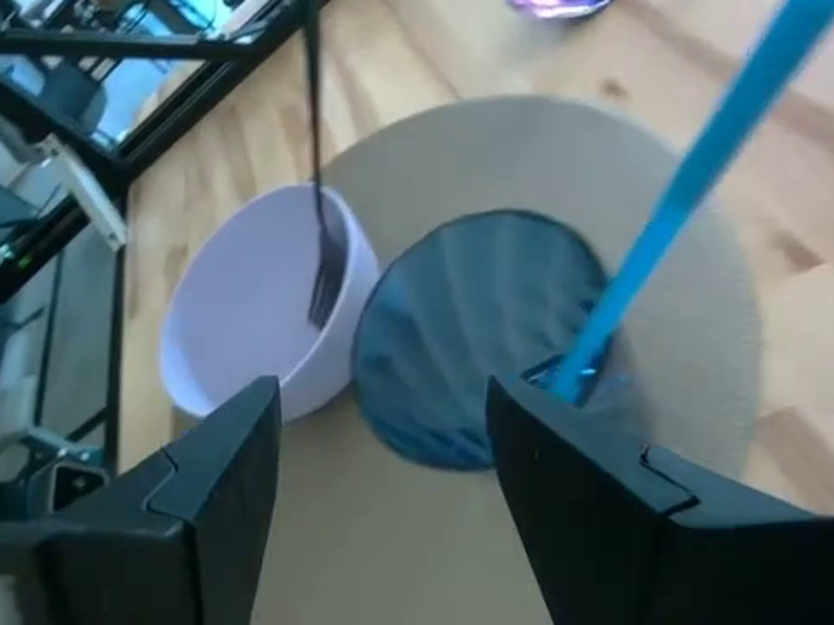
Prompt: Estimate how much forward motion is left before the fingertips draw even with the thin utensil at (332, 249). (in m) Reply in plain English.
Response: 0.248 m or so.

Prompt: State the distance between the gripper fingertips and the blue handle. (in m) Reply in plain English.
Response: The fingertips are 0.062 m from the blue handle.

Prompt: The thin utensil at (332, 249), relative to the gripper: left side or right side? Reply in plain English.
Response: Left, no doubt.

